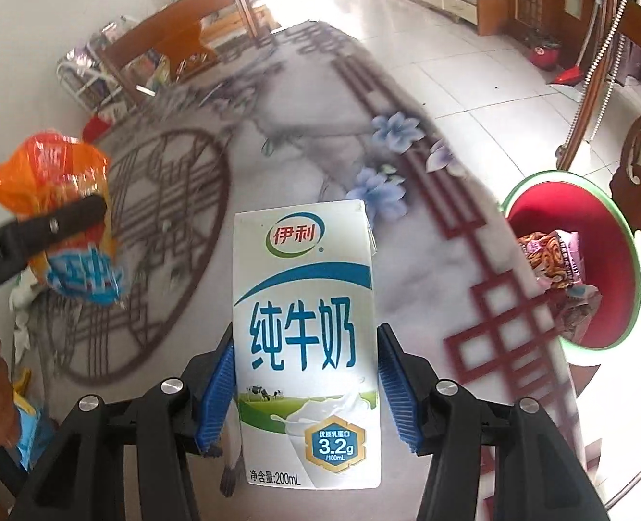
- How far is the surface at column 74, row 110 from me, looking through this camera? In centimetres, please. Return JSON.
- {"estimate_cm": 73.2}
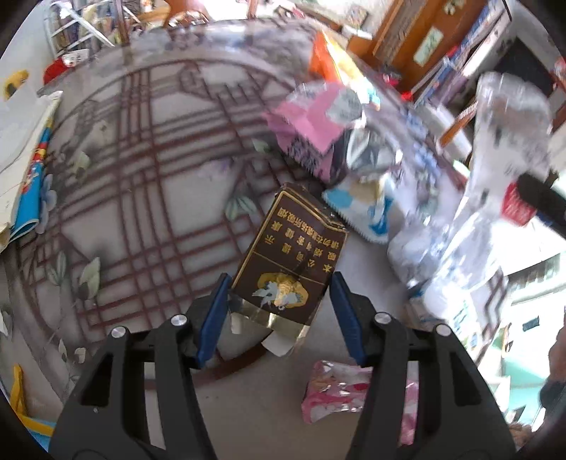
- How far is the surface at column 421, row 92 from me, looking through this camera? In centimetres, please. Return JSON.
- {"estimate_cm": 157.1}
